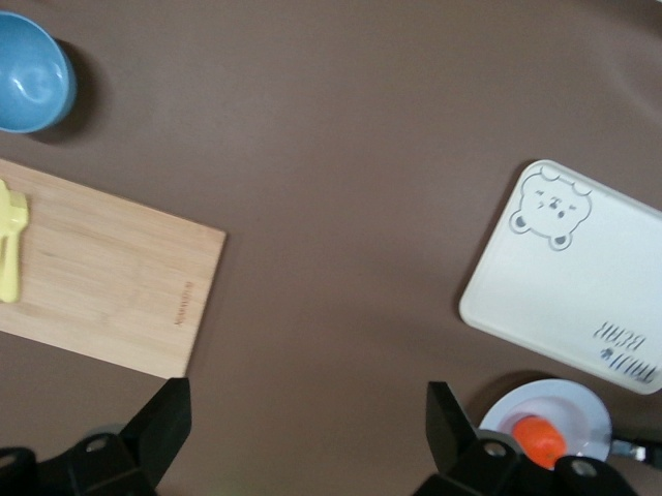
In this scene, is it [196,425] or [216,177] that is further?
[196,425]

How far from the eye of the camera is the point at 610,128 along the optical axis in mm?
577

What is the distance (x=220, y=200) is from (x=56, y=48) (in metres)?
0.258

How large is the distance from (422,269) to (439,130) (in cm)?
20.1

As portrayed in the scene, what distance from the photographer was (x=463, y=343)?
624 millimetres

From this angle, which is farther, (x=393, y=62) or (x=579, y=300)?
(x=579, y=300)

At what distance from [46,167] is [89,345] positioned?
0.257 meters

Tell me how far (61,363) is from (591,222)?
2.688ft

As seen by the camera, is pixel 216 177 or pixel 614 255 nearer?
pixel 216 177

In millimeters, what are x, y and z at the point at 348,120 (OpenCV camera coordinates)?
(19, -183, 556)

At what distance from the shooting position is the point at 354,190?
0.573 metres

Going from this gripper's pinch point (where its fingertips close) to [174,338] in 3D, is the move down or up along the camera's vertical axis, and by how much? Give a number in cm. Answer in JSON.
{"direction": "down", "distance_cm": 6.4}

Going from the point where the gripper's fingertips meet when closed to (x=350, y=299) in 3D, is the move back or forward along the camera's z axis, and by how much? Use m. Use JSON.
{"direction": "forward", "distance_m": 0.437}

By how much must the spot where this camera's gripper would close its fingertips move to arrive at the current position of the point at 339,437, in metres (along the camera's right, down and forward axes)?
(0.019, 0.235, 0.475)

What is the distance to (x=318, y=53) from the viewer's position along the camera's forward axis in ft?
1.766

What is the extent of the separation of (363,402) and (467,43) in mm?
548

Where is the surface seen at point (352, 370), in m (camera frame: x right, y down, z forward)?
(0.028, 0.183, 0.621)

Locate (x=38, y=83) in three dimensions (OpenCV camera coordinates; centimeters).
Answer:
(-38.3, -22.0, 51.5)

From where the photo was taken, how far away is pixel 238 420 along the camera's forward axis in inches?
24.58

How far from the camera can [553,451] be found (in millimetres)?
592

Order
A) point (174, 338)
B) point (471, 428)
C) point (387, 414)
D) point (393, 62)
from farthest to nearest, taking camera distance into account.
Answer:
point (387, 414)
point (174, 338)
point (393, 62)
point (471, 428)

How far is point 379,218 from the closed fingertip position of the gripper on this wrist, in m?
0.439

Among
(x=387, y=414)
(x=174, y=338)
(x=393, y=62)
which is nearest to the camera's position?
(x=393, y=62)

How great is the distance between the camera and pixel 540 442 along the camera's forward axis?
598mm

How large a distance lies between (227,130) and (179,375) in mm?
364

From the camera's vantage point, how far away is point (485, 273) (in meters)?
0.602

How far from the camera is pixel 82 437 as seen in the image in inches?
24.19
